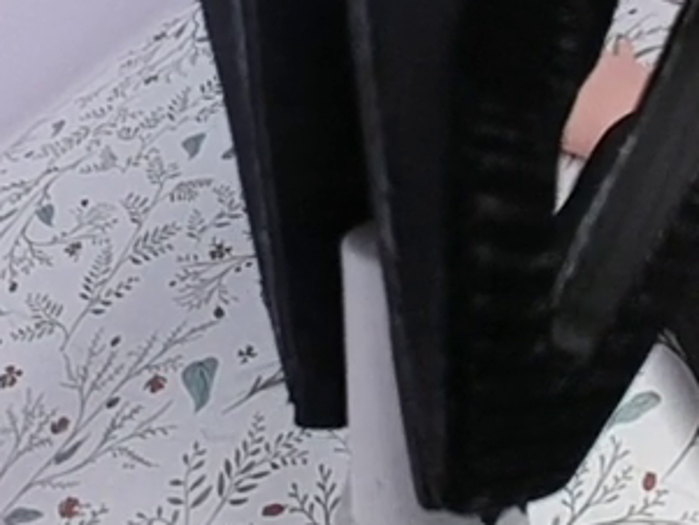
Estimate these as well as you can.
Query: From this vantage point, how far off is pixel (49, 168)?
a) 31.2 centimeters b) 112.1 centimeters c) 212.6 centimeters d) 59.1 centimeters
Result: d) 59.1 centimeters
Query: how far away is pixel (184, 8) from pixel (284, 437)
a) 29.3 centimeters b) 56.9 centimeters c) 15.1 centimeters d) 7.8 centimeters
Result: b) 56.9 centimeters
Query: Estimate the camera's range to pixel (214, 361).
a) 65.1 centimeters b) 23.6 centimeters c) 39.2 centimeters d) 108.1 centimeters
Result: c) 39.2 centimeters
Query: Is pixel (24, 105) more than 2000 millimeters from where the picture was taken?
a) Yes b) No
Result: b) No
